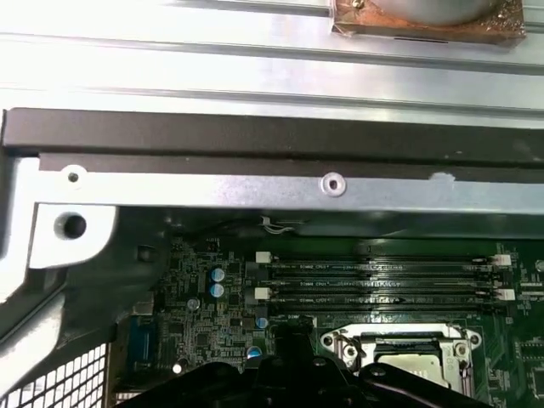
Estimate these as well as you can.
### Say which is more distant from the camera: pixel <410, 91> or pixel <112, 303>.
Pixel <410, 91>

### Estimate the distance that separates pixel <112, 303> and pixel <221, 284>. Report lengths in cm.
9.5 cm

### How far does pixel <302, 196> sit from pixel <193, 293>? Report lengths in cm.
16.0 cm

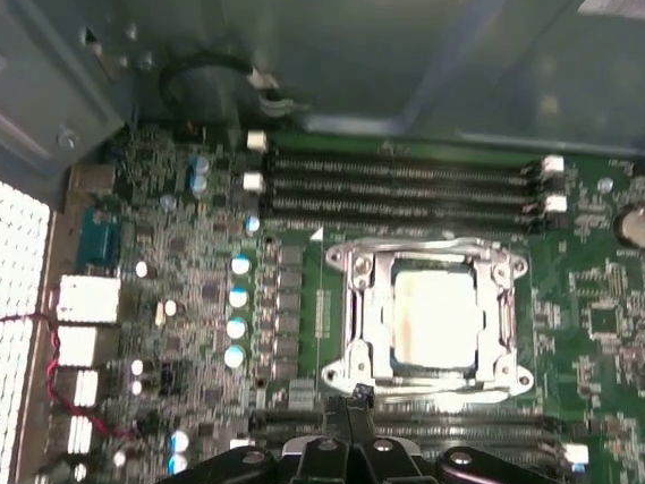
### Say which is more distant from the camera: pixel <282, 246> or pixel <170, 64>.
Pixel <282, 246>

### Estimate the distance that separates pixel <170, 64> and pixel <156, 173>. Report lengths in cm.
6.4 cm

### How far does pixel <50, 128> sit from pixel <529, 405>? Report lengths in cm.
23.4 cm

